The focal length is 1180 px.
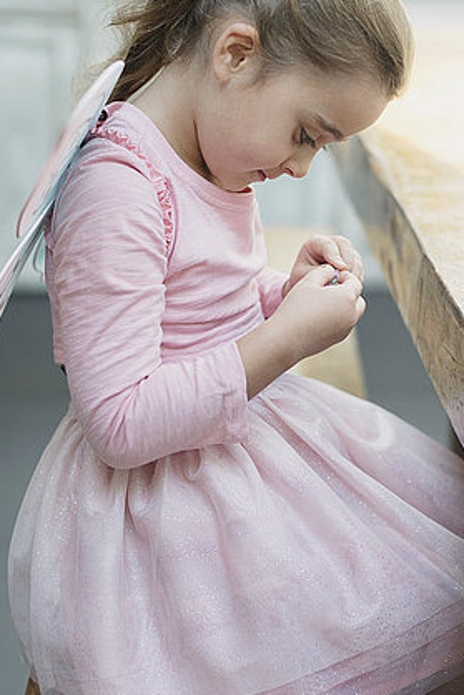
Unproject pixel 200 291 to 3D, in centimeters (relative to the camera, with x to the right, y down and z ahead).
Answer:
(-3, -5, 112)

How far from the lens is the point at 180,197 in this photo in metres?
1.09

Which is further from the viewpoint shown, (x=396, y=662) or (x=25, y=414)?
(x=25, y=414)

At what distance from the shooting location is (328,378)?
1806mm

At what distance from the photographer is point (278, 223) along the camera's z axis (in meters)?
3.35

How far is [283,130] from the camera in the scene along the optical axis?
1.07 meters

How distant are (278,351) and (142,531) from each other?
20 cm

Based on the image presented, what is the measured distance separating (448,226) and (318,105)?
26cm

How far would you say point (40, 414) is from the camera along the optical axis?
263 cm

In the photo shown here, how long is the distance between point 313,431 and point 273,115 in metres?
0.30

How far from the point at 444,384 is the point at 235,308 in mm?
229

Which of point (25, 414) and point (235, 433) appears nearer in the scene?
point (235, 433)

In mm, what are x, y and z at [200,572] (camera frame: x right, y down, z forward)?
(-27, 191, 996)

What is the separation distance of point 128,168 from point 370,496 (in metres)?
0.37

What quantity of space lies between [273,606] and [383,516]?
149 mm

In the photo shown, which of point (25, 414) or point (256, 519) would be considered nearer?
point (256, 519)

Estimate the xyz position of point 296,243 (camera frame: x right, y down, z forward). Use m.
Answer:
(0.13, -0.20, 2.32)

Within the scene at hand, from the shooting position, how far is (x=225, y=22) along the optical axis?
1.09 m

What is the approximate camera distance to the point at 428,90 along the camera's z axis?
6.00 ft

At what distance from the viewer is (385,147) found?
1.56 meters

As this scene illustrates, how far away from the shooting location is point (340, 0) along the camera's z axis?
1.04 meters
